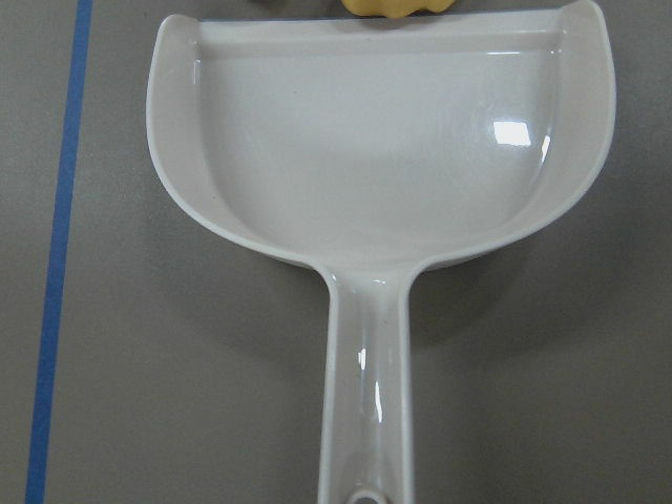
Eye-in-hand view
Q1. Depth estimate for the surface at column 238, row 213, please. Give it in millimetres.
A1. 270 millimetres.

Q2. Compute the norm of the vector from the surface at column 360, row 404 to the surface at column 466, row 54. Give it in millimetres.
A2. 210 millimetres.

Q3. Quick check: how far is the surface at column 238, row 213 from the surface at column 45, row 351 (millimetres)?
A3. 128 millimetres.

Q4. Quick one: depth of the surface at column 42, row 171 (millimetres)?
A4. 289 millimetres.

